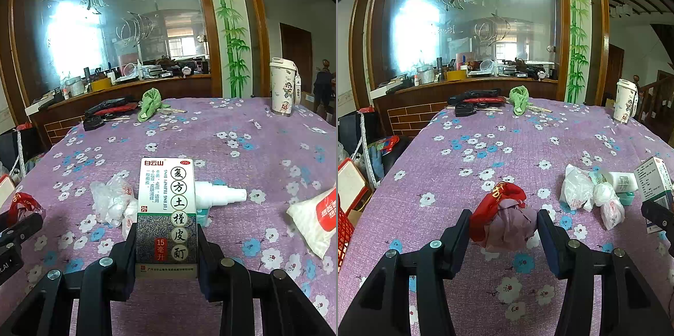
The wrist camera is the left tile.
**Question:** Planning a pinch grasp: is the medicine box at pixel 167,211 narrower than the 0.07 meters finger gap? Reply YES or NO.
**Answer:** YES

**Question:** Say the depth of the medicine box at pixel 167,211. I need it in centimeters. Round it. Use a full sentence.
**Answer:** The camera is separated from the medicine box at pixel 167,211 by 10 centimeters.

